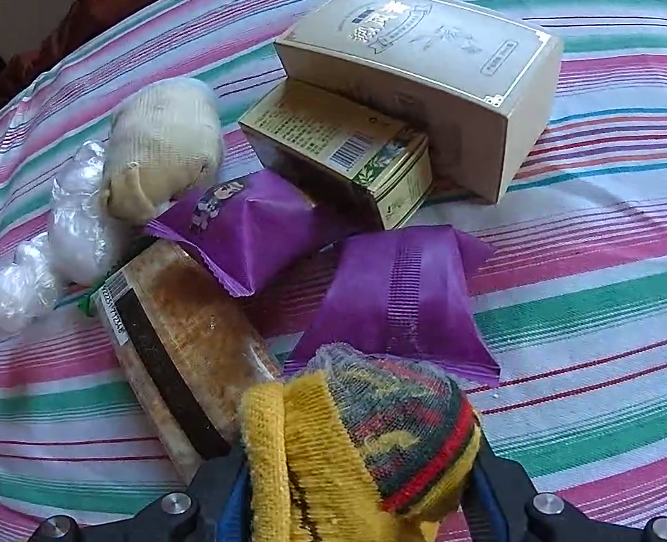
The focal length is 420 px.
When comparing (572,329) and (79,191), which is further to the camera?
(79,191)

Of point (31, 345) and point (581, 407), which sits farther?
point (31, 345)

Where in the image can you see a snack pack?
(185, 353)

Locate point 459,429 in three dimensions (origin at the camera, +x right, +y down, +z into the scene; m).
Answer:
(0.028, 0.035, 0.086)

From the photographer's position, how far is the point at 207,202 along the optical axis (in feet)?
0.445

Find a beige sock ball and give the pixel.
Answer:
(164, 139)

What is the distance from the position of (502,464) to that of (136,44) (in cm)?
36.0

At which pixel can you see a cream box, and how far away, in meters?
(424, 64), 0.122 meters

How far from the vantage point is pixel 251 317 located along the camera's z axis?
157 mm

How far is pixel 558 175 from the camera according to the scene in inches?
5.80

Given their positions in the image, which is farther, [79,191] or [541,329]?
[79,191]

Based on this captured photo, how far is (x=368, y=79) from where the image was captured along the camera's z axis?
0.441 feet

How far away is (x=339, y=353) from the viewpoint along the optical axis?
0.100 metres

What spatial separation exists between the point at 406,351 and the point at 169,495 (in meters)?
0.070

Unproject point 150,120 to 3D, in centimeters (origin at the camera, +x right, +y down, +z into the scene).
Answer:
(-7.8, -6.6, 16.1)

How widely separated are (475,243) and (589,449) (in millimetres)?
79

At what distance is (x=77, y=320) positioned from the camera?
183 millimetres

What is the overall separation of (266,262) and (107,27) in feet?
1.212

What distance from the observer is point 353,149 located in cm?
13.9

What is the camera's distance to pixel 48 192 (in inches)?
9.27
